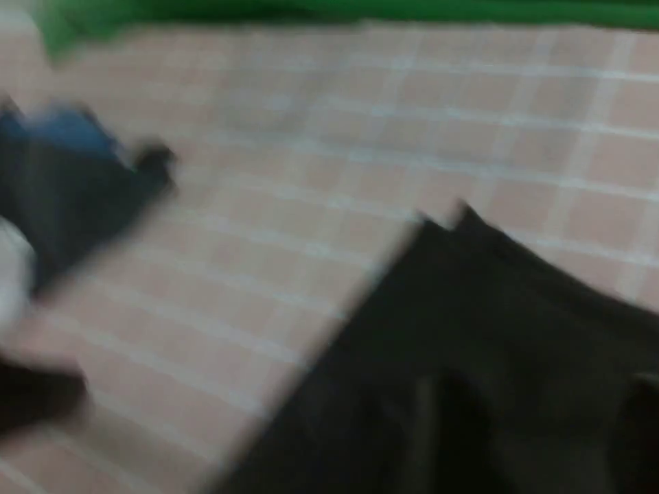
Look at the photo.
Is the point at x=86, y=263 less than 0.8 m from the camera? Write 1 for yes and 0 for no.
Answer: 1
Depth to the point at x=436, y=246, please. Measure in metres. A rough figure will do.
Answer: Approx. 0.37 m
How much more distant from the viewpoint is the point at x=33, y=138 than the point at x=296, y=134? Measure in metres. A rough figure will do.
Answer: Approx. 0.08 m
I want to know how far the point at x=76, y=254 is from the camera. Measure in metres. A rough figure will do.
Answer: Approx. 0.51 m
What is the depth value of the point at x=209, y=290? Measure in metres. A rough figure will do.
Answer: Approx. 0.44 m
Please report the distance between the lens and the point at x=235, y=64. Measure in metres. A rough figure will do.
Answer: Approx. 0.53 m
